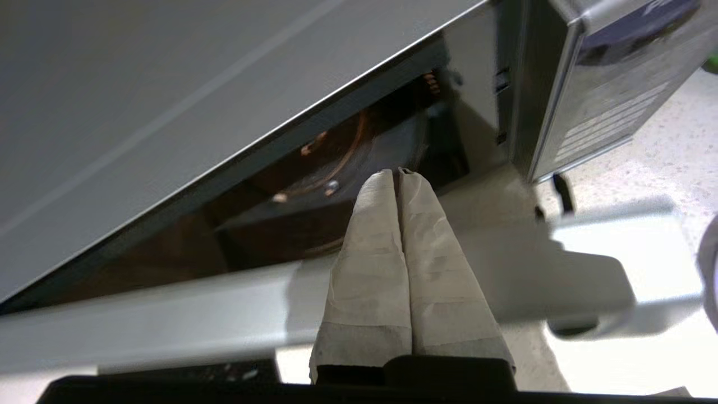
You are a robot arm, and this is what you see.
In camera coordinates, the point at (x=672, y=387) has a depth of 11.8 in.
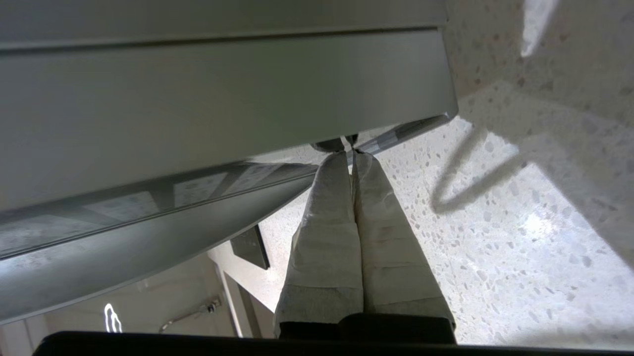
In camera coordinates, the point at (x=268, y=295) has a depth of 23.2 in.
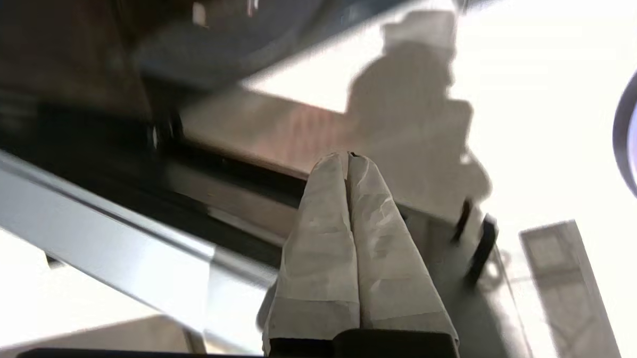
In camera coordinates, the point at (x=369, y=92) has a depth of 14.0 in.
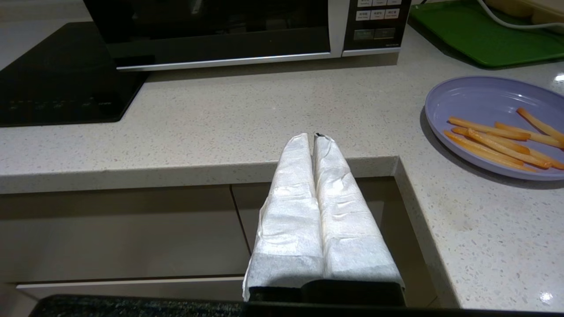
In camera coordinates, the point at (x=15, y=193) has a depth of 15.2 in.
